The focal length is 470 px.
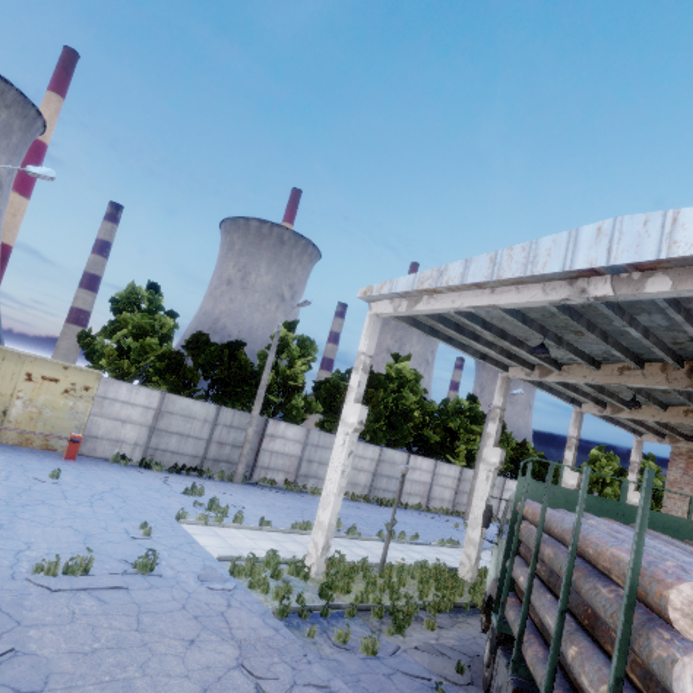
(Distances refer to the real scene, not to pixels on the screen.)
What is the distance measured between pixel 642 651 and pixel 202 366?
85.9ft

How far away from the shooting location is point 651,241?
8140mm

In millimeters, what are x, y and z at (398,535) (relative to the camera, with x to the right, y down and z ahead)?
(2286, 8464, 20517)

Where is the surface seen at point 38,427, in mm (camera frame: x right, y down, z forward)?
(-13406, 3578, 19799)

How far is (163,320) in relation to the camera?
3098 centimetres

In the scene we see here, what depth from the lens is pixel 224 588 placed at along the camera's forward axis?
990 centimetres

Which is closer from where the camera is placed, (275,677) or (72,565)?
(275,677)

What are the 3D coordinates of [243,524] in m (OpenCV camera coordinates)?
(-3.67, 6.34, 16.22)

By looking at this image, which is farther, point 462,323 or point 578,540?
point 462,323

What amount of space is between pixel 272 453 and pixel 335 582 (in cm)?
1558

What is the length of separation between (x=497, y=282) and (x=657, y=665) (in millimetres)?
8606

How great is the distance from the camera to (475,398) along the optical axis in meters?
42.9

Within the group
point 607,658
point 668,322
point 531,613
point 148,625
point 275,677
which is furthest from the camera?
point 668,322

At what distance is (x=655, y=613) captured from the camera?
302cm

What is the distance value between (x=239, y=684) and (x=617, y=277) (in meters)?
9.31

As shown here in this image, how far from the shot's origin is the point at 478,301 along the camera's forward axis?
36.4 ft

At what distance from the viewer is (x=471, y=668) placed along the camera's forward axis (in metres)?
9.23

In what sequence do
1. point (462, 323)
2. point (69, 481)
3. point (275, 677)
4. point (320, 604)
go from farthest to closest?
1. point (69, 481)
2. point (462, 323)
3. point (320, 604)
4. point (275, 677)

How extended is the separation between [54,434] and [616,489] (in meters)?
59.6

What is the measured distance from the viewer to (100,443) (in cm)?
2126

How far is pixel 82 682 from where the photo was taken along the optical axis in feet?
19.1

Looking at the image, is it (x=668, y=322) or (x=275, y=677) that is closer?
(x=275, y=677)

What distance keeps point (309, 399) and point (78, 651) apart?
25.2 metres
